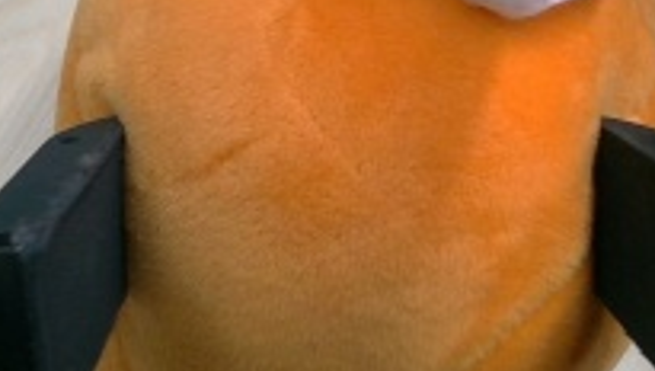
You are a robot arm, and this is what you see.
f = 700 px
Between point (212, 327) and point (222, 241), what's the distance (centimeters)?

1.1

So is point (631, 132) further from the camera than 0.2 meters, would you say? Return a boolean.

False

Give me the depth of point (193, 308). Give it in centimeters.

8.4

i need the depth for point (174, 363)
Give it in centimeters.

8.8

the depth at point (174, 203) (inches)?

3.3

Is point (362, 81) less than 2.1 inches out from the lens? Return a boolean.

False

